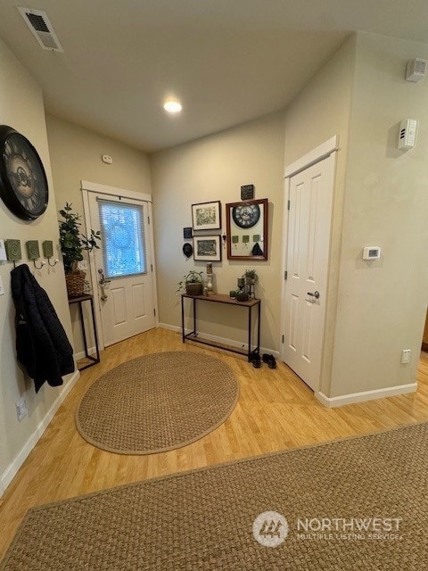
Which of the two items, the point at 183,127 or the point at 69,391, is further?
the point at 183,127

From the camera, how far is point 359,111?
1627 millimetres

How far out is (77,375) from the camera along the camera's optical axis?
2.49 metres

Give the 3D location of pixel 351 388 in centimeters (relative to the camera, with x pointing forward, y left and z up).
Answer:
(202, -120, -90)

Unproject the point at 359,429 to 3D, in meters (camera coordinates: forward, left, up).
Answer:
(1.74, -1.10, -1.08)

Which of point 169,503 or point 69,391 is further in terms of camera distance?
point 69,391

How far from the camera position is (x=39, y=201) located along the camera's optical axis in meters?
1.84

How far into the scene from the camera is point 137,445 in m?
1.63

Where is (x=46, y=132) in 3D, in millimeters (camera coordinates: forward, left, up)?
(2281, 1646, 1506)

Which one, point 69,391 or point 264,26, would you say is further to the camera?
point 69,391

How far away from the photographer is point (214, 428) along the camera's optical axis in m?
1.77

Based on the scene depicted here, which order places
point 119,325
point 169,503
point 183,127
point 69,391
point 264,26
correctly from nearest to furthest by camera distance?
point 169,503 → point 264,26 → point 69,391 → point 183,127 → point 119,325

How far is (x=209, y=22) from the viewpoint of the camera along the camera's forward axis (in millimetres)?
1450

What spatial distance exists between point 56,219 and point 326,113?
2525mm

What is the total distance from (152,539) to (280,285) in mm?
2260

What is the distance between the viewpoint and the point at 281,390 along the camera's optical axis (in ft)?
7.39

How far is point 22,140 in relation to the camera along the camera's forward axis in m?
1.68

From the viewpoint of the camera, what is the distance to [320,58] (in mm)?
1766

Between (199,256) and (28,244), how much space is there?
6.45 feet

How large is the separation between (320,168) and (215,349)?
2355 millimetres

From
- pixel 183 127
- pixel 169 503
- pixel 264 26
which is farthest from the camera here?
pixel 183 127

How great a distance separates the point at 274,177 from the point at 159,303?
102 inches

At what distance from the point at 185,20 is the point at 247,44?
0.45 metres
